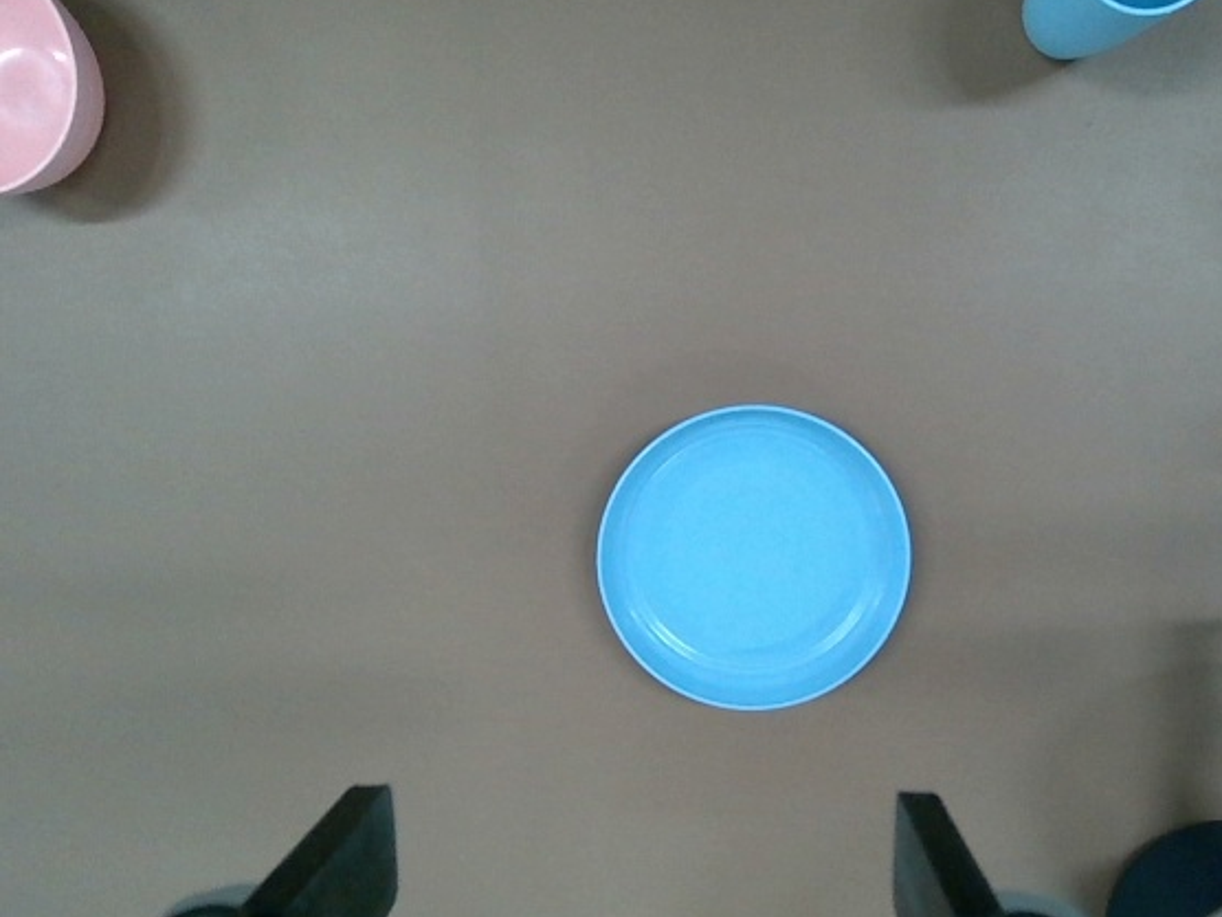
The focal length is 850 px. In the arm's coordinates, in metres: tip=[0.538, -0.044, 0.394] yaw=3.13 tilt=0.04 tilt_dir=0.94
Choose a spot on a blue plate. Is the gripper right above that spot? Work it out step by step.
Blue plate: pixel (757, 555)
Spot straight below the gripper: (700, 505)
Gap right in the picture ~ 0.036 m
Gap up in the picture ~ -0.034 m
Picture right, in the arm's axes = (cos(yaw), sin(yaw)) = (cos(3.13), sin(3.13)) = (-1.000, 0.012)
Picture up, in the arm's axes = (-sin(yaw), cos(yaw)) = (-0.012, -1.000)
Move = gap right * picture right + gap up * picture up = 0.036 * (-1.000, 0.012) + (-0.034) * (-0.012, -1.000) = (-0.036, 0.034) m
Goal = tip + move = (0.538, -0.044) + (-0.036, 0.034) = (0.502, -0.010) m
Distance to move = sqrt((-0.036)**2 + 0.034**2) = 0.050 m
Lined up (within 0.02 m)? 0.050 >= 0.02, so no
